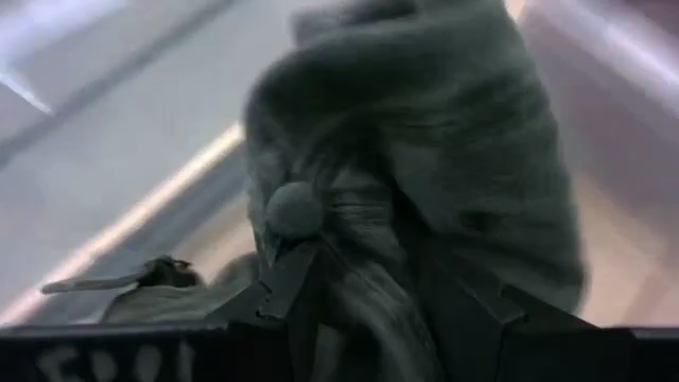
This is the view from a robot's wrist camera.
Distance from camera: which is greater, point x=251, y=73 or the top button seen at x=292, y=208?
Point x=251, y=73.
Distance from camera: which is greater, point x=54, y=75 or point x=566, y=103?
Point x=54, y=75.
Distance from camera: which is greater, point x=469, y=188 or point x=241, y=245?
Point x=241, y=245.
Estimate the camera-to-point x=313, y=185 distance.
99 millimetres.
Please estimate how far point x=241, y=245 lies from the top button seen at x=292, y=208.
146 millimetres.
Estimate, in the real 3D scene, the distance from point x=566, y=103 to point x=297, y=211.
207 millimetres.
